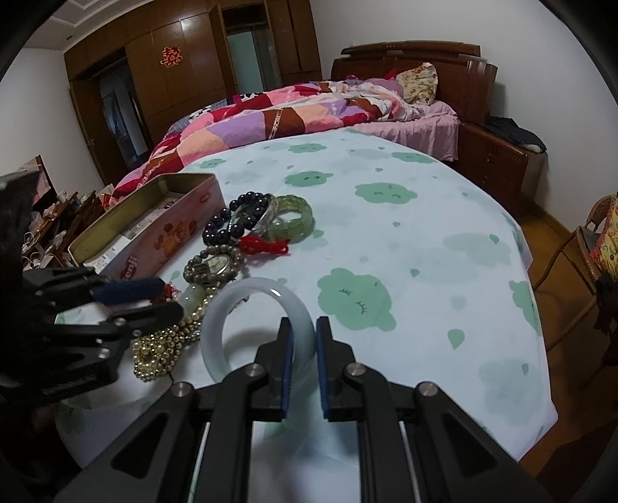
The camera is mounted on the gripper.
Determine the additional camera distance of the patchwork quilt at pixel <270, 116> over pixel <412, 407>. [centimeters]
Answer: 85.1 centimeters.
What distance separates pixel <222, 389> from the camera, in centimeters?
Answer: 6.6 centimeters.
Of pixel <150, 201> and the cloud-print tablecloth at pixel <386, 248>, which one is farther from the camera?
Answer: Pixel <150, 201>.
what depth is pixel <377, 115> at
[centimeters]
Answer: 103.8 centimeters.
